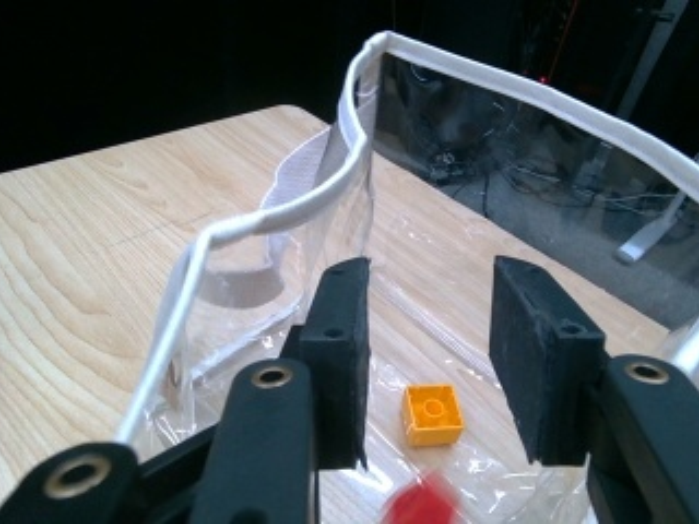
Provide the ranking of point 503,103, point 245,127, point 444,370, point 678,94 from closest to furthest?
point 503,103, point 444,370, point 245,127, point 678,94

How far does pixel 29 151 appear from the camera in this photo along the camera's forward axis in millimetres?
980

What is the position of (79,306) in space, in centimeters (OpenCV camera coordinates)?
(-19.1, 3.2, 35.6)

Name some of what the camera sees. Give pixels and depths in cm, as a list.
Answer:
- blurred red brick [418, 503]: 26.3 cm
- orange brick [433, 418]: 28.5 cm

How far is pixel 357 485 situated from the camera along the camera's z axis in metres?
0.272

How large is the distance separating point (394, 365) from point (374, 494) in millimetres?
91

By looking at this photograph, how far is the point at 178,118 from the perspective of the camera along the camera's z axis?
45.90 inches

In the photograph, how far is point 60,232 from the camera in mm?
414

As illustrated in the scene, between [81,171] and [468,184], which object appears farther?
[81,171]

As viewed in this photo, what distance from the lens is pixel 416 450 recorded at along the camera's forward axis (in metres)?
0.291

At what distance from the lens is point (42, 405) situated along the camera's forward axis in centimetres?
29.8

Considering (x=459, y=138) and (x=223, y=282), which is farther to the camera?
(x=459, y=138)

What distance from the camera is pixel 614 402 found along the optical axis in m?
0.061

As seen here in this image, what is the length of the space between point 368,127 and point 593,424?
0.241 metres

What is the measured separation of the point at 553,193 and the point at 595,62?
184.2 cm

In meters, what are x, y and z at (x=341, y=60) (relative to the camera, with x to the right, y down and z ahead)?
(-0.020, -0.603, 1.421)

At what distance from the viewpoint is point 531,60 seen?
1.831 metres

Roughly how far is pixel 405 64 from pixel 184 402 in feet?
0.770
